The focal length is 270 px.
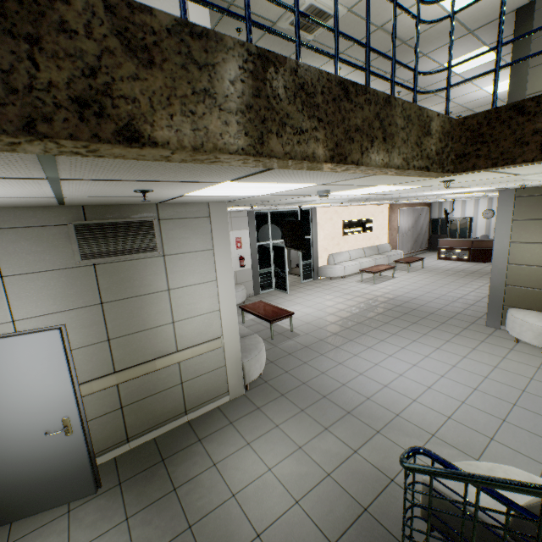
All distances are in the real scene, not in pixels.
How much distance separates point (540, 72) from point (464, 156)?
258 inches

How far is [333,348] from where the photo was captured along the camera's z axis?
6168 millimetres

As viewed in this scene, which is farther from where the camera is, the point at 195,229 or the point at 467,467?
the point at 195,229

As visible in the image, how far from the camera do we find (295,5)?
113 centimetres

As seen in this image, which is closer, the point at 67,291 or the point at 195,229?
the point at 67,291

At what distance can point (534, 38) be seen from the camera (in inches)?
210

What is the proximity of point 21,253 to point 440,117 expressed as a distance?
3875 millimetres

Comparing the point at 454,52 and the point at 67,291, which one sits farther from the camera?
the point at 454,52

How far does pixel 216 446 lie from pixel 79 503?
1.57 m

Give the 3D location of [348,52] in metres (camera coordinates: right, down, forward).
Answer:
(1.88, -5.29, 6.58)

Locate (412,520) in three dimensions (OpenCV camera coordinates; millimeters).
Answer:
(1292, 2285, 2482)

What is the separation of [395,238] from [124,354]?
16196mm

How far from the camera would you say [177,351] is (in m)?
3.95

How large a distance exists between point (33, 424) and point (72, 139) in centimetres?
355

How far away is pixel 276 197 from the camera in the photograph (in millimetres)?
3945

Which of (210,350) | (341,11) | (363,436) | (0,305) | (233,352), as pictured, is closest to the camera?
(0,305)

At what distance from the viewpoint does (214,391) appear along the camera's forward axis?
446 centimetres

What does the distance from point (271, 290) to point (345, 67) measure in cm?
772

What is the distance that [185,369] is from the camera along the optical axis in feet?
13.5

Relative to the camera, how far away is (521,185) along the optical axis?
15.4 ft

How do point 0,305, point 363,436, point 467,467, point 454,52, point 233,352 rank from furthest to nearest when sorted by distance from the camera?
point 454,52
point 233,352
point 363,436
point 0,305
point 467,467

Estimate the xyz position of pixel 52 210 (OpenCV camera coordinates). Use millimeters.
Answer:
(-2398, -666, 2980)

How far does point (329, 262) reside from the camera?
1285 cm
